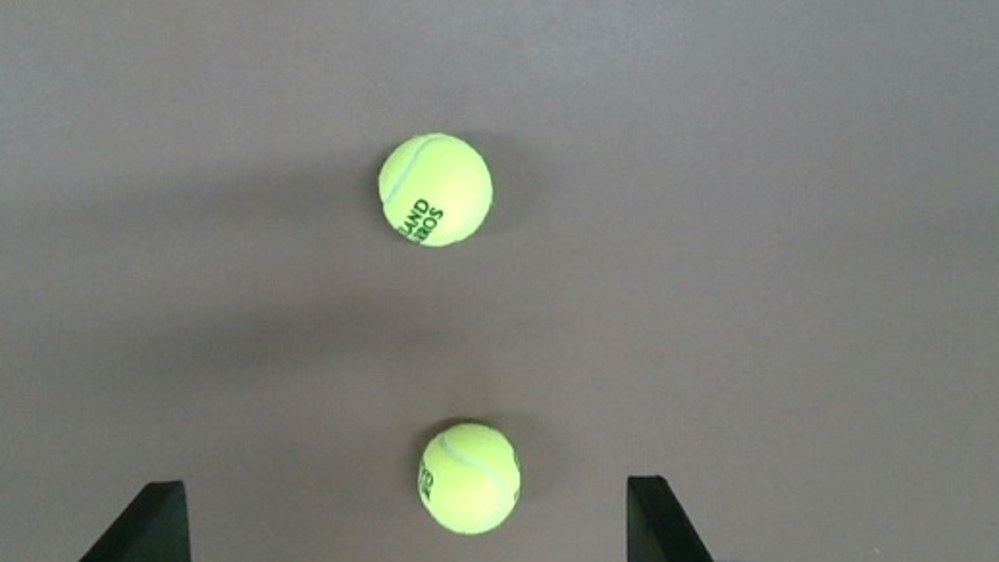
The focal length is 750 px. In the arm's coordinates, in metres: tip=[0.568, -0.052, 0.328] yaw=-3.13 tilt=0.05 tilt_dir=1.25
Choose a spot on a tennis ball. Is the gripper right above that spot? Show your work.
Tennis ball: at (434, 179)
Where the gripper would land: (441, 243)
Offset right in the picture ~ -0.004 m
Offset up in the picture ~ 0.039 m
Picture right, in the arm's axes = (cos(yaw), sin(yaw)) = (cos(-3.13), sin(-3.13)) = (-1.000, -0.012)
Picture up, in the arm's axes = (-sin(yaw), cos(yaw)) = (0.012, -1.000)
Move = offset right * picture right + offset up * picture up = -0.004 * (-1.000, -0.012) + 0.039 * (0.012, -1.000) = (0.004, -0.039) m
Target = tip + move = (0.568, -0.052) + (0.004, -0.039) = (0.572, -0.091) m
Distance to move = sqrt(0.004**2 + (-0.039)**2) = 0.039 m
Lined up (within 0.02 m)? 0.039 >= 0.02, so no
